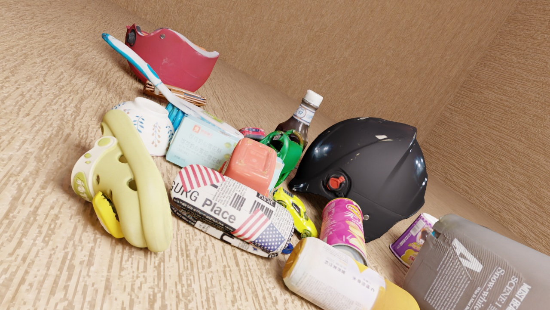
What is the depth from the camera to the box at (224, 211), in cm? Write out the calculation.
Edges: (172, 183), (290, 241)
Actual span across the line of sight ≈ 16.1 cm
Span in pixels = √((290 − 172)² + (241 − 183)²) = 131 px
Focal length ≈ 390 px
Depth = focal length × actual span ÷ span in pixels = 390 × 16.1 ÷ 131 = 47.9 cm
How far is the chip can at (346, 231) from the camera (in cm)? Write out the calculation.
Edges: (348, 198), (354, 259)
Actual span across the line of sight ≈ 9.4 cm
Span in pixels = √((354 − 348)² + (259 − 198)²) = 61 px
Depth = focal length × actual span ÷ span in pixels = 390 × 9.4 ÷ 61 = 60.1 cm
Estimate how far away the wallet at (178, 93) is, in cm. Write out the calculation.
Edges: (143, 87), (207, 101)
Actual span across the line of sight ≈ 14.3 cm
Span in pixels = √((207 − 143)² + (101 − 87)²) = 66 px
Depth = focal length × actual span ÷ span in pixels = 390 × 14.3 ÷ 66 = 84.5 cm
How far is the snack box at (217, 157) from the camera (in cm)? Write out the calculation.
Edges: (172, 137), (278, 178)
Actual span across the line of sight ≈ 18.3 cm
Span in pixels = √((278 − 172)² + (178 − 137)²) = 114 px
Depth = focal length × actual span ÷ span in pixels = 390 × 18.3 ÷ 114 = 62.6 cm
